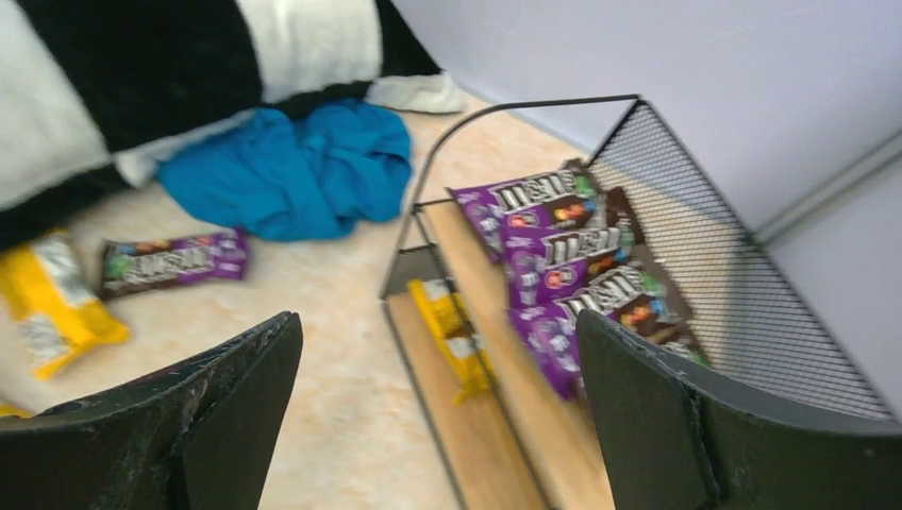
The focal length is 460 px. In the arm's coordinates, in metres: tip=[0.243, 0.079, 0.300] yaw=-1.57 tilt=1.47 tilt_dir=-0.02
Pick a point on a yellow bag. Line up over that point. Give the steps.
Yellow bag: pixel (452, 334)
Going straight down, the gripper lands at: (356, 472)
Offset right in the picture ≈ 0.071 m
Offset up in the picture ≈ 0.116 m
Picture right, in the arm's axes = (cos(yaw), sin(yaw)) = (cos(-1.57), sin(-1.57)) = (0.001, -1.000)
Picture up, in the arm's axes = (-sin(yaw), cos(yaw)) = (1.000, 0.001)
Move = offset right × picture right + offset up × picture up = 0.071 × (0.001, -1.000) + 0.116 × (1.000, 0.001) = (0.116, -0.071) m
Goal = tip + move = (0.243, 0.079) + (0.116, -0.071) = (0.359, 0.008) m
Distance to move = √(0.116² + (-0.071)²) = 0.136 m
Lined up to begin with (within 0.02 m)? 0.136 ≥ 0.02, so no
